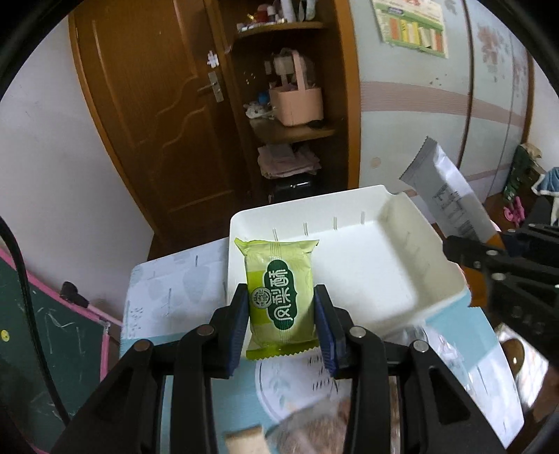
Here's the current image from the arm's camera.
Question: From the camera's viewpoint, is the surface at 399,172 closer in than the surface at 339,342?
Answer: No.

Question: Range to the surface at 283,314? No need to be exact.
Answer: 4 in.

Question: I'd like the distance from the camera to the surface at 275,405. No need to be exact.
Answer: 9 in.

